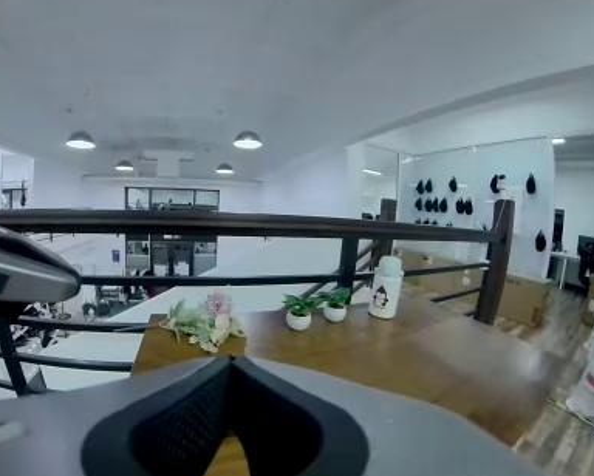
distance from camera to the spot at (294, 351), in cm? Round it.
Approximately 48 cm
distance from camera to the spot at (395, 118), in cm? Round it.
Approximately 243 cm
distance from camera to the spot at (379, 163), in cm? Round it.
Approximately 418 cm
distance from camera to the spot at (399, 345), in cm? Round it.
Approximately 54 cm
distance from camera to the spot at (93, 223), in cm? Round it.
Approximately 54 cm
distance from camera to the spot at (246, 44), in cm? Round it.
Approximately 243 cm
